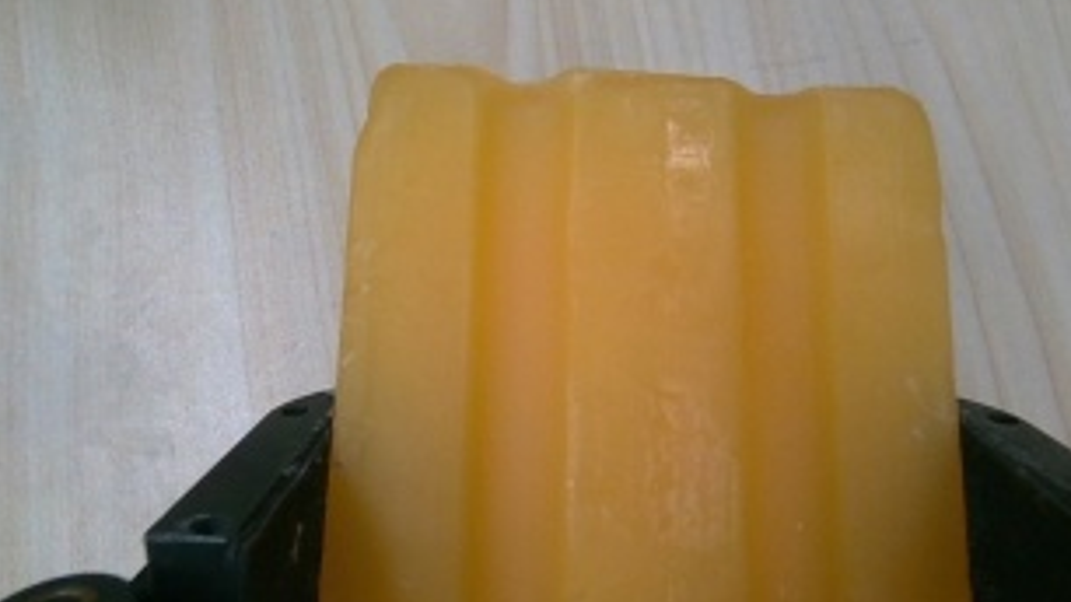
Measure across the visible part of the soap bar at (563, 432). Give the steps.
Real span ≈ 6.4 cm
Edge pixels: (337, 432), (957, 432)
Apparent span = 957 − 337 = 620 px
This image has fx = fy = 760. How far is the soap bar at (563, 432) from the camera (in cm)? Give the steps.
Distance from the camera = focal length × real span ÷ apparent span = 760 × 6.4 ÷ 620 = 7.8 cm
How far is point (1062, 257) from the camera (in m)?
0.186
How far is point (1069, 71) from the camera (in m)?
0.195
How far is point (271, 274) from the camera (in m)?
0.176
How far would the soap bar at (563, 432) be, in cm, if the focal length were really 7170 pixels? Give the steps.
Distance from the camera = focal length × real span ÷ apparent span = 7170 × 6.4 ÷ 620 = 74.0 cm
